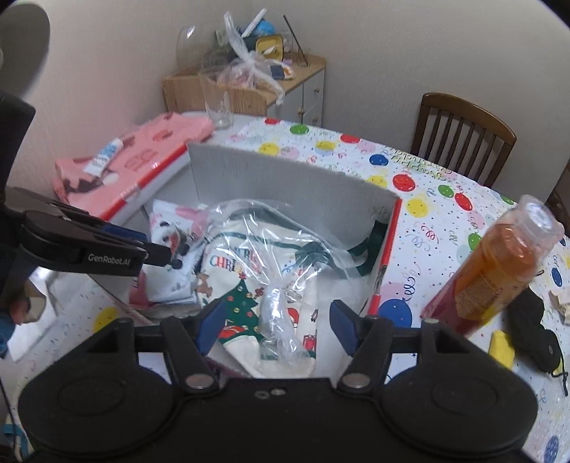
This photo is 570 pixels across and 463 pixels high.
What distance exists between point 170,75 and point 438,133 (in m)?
1.05

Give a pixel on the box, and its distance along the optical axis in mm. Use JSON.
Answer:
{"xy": [285, 175], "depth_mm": 296}

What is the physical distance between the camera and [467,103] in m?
0.75

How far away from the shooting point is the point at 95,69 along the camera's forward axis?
1.369 ft

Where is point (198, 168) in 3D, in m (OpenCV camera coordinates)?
(-0.111, -0.101, 0.343)

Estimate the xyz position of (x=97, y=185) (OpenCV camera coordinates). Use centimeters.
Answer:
(-36.5, -11.5, 43.2)

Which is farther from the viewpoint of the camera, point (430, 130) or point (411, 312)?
point (430, 130)

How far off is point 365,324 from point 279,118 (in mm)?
700

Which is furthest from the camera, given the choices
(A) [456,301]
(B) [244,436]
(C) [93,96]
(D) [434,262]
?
(C) [93,96]

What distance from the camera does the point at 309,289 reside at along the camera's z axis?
0.27 m

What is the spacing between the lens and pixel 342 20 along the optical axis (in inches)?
29.82

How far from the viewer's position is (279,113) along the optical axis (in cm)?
67.3

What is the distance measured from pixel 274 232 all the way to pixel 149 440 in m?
0.27

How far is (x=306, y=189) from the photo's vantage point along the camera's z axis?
0.29 metres

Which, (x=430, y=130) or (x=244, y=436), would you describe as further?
(x=430, y=130)

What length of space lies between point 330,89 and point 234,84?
1.980 ft

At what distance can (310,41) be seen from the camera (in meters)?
0.88

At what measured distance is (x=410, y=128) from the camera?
99.2cm
